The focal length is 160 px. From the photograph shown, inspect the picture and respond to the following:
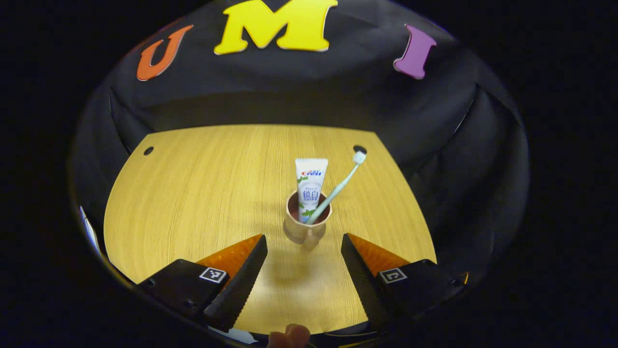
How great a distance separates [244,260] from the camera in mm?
94

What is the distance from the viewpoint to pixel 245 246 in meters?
0.118

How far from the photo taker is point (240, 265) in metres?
0.086
